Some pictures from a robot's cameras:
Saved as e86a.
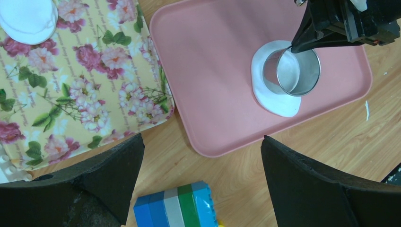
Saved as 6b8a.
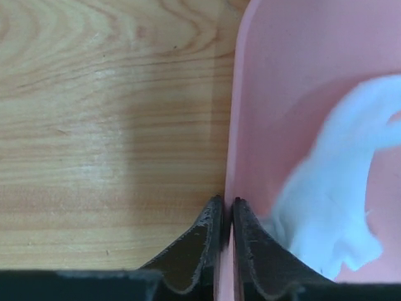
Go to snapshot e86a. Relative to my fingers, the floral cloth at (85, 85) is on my left.
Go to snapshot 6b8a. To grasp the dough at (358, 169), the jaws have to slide right.
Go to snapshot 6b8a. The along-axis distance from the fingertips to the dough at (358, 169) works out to 0.5 inches.
